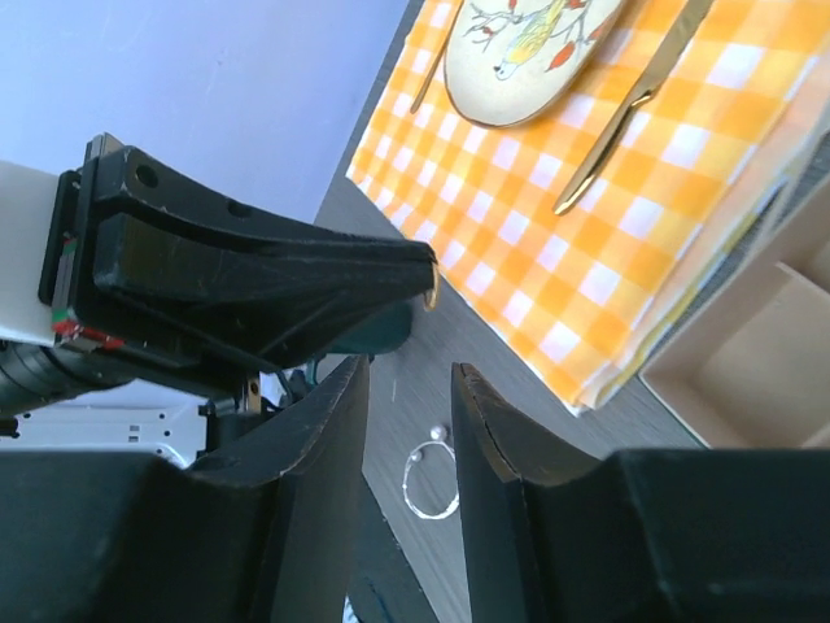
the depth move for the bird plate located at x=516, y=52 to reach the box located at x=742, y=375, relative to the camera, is closer
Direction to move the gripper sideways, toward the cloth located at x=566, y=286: right.
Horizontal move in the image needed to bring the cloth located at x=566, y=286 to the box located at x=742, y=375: right.
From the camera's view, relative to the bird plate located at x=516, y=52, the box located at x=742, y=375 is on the right.
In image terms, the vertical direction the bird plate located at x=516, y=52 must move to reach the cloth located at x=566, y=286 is down.
